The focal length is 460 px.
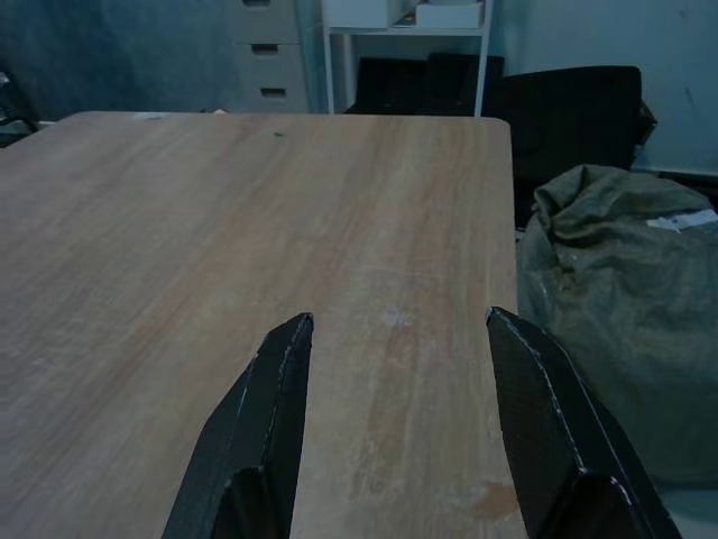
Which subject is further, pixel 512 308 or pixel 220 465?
pixel 512 308

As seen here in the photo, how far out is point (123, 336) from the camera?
331 mm

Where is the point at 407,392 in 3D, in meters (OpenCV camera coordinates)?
(0.026, 0.075, 0.271)

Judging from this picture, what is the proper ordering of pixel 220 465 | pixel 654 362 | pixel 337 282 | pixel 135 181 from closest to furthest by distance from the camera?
pixel 220 465
pixel 337 282
pixel 135 181
pixel 654 362

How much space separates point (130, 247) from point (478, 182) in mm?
331

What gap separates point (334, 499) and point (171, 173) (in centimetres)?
43.5

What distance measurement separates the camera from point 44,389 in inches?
11.81

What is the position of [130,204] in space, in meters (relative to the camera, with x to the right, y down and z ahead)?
(-0.246, -0.062, 0.486)

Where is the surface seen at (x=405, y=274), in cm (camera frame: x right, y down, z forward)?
(3.2, 0.8, 35.4)

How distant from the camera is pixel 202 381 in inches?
11.49

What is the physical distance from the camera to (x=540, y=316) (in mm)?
773

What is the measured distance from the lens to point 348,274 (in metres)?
0.36

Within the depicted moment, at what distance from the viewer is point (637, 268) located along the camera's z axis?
73.6 cm

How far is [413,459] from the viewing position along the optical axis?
0.780 feet

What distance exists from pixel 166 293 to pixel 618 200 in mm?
766

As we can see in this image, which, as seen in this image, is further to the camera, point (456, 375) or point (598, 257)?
point (598, 257)

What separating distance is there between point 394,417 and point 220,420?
19.8cm

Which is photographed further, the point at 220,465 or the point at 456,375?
the point at 456,375

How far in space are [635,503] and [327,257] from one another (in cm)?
32.8

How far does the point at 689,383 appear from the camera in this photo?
0.67m

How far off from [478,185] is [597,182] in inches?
19.68

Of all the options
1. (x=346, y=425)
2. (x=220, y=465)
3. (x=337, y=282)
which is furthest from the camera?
(x=337, y=282)

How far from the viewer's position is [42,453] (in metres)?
0.26
